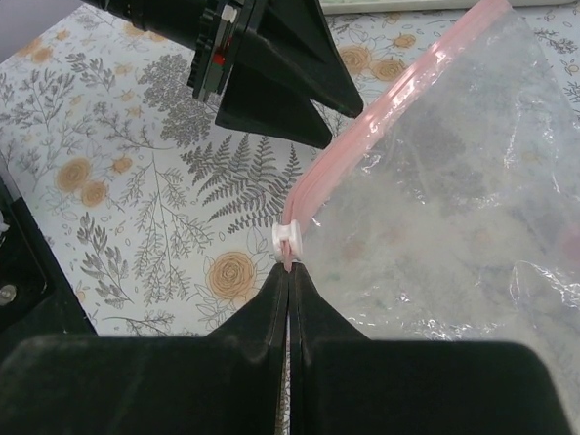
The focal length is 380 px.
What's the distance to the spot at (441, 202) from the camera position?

The spot at (441, 202) sits about 28.8 centimetres away.

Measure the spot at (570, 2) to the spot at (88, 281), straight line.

Somewhere around 50.3 centimetres.

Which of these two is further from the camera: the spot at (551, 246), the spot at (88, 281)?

The spot at (88, 281), by depth.

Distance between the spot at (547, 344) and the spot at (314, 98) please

Around 21.2 centimetres, point to point.

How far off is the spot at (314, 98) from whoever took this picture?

It's 22.0 centimetres away.

